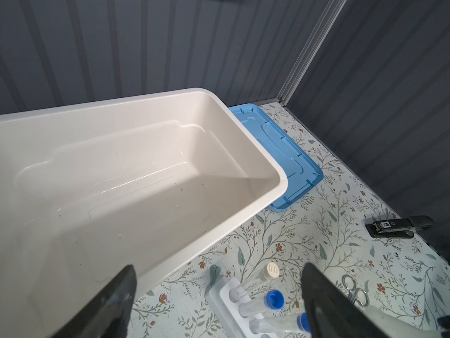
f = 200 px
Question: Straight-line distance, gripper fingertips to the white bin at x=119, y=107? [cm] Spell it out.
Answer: Twenty-seven centimetres

